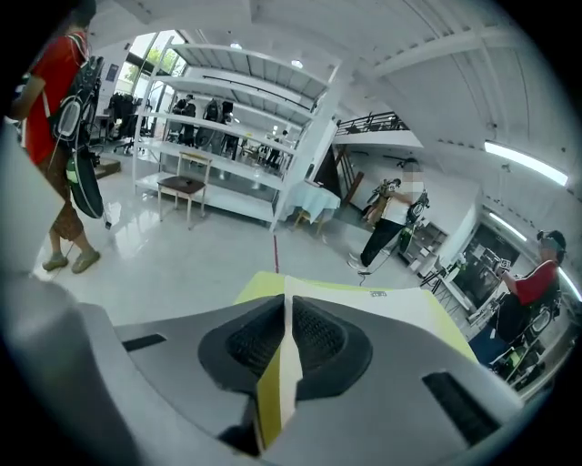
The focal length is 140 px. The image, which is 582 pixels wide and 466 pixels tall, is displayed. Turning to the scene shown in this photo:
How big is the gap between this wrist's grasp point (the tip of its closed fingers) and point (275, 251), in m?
1.387

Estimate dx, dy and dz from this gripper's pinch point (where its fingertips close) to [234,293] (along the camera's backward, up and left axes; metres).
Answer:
(-0.783, -0.396, 0.400)

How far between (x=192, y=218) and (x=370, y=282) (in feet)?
7.799

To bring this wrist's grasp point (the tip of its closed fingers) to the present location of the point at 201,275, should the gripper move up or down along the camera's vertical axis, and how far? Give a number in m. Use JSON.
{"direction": "down", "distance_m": 0.276}

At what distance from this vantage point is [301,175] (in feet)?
6.082

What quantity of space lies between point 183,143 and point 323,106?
289.1 centimetres

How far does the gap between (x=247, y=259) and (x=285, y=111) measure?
167.3cm

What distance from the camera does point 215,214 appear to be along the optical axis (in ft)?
5.150

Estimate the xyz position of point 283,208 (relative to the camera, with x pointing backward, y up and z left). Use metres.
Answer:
(-2.023, 0.327, 0.117)

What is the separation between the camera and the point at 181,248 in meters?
0.965

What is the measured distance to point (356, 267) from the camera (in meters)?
1.833

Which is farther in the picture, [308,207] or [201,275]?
[308,207]

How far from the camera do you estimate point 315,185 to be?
1.915 metres

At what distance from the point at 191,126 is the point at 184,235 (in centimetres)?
269.4

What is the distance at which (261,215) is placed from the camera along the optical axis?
1.676 m

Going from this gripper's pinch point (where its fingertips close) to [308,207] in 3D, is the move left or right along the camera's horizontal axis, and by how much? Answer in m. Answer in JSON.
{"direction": "right", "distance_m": 0.239}

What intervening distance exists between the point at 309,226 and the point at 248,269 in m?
1.481

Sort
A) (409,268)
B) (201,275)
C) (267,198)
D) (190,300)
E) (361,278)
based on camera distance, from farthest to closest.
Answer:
1. (409,268)
2. (267,198)
3. (361,278)
4. (201,275)
5. (190,300)

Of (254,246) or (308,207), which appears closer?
(254,246)

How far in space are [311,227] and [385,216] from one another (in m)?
1.168

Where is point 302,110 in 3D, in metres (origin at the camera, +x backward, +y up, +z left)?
(-1.123, 1.220, -0.115)

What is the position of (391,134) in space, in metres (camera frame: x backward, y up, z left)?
(-3.032, 2.885, -2.998)

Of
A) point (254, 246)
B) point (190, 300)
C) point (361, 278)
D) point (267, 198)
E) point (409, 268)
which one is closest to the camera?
point (190, 300)

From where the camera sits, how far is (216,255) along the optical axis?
1.098 m

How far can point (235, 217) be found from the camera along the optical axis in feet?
5.541

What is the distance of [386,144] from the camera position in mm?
3221
